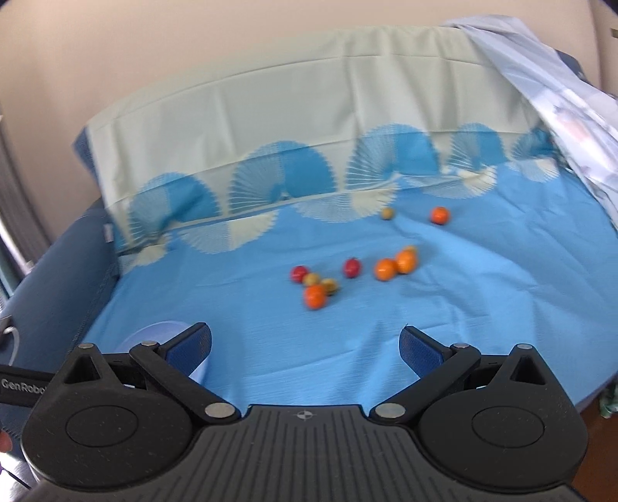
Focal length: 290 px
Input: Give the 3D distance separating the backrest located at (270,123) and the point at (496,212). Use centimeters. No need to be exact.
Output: ~54 centimeters
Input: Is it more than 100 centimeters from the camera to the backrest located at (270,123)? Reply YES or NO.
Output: NO.
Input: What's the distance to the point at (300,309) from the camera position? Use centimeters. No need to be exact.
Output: The depth is 44 centimeters.
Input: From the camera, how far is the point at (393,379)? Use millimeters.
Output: About 306 millimeters from the camera.
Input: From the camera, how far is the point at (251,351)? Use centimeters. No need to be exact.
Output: The point at (251,351) sits about 39 centimeters away.
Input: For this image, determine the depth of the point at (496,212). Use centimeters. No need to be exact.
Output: It's roughly 52 centimeters from the lens.
